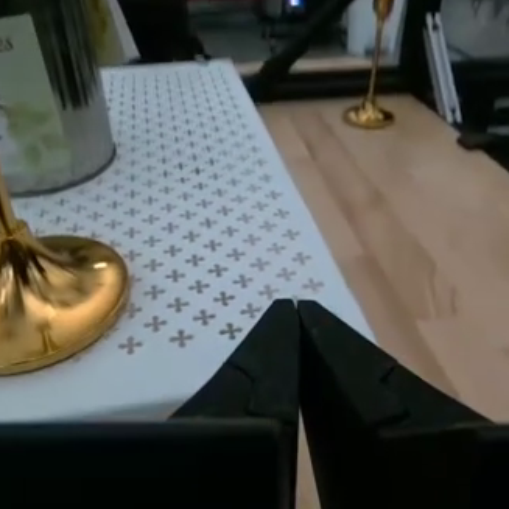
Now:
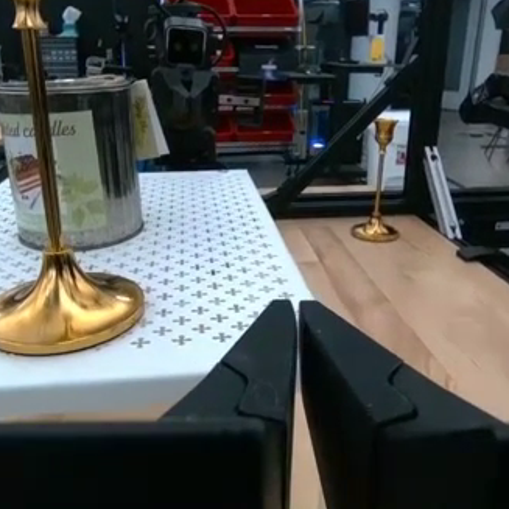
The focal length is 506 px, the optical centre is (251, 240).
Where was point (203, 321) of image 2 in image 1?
[204, 304]
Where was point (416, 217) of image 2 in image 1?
[412, 96]
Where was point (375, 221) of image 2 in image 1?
[370, 105]
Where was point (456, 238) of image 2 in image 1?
[456, 122]
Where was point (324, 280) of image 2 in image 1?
[319, 185]
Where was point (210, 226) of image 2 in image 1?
[197, 149]
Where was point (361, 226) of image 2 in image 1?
[354, 110]
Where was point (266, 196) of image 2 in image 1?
[249, 80]
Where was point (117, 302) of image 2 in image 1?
[97, 288]
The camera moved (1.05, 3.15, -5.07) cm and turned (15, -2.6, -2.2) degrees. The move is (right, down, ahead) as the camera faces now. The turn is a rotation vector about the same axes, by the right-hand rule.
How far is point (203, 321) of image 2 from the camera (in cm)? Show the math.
In image 1: (204, 304)
Lens distortion: small
Corrected for the turn = (204, 304) rotated by (-15, 2.6, 2.2) degrees = (219, 444)
Shift in y = 444 − 321 = 123 px
Pixels from centre = 444 − 240 = 204 px
Depth = (focal length × move down − pixels from centre × move ahead) / shift = (506 × 3.15 − 204 × (-5.07)) / 123 = (1593.9 − (-1034.28)) / 123 = 2628.18 / 123 = 21.4 cm
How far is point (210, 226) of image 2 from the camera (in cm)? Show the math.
In image 1: (197, 149)
Lens distortion: small
Corrected for the turn = (197, 149) rotated by (-15, 2.6, 2.2) degrees = (222, 281)
Shift in y = 281 − 226 = 55 px
Pixels from centre = 281 − 240 = 41 px
Depth = (focal length × move down − pixels from centre × move ahead) / shift = (506 × 3.15 − 41 × (-5.07)) / 55 = (1593.9 − (-207.87)) / 55 = 1801.77 / 55 = 32.8 cm
